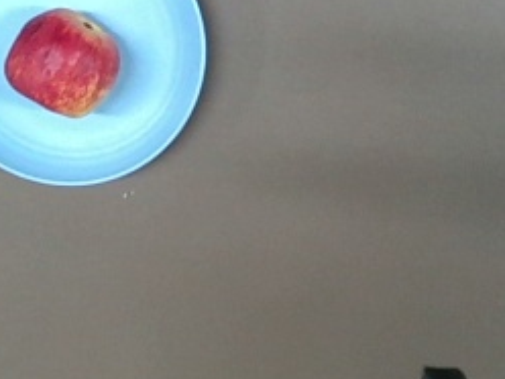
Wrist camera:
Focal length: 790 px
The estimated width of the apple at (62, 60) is 6.9 cm.
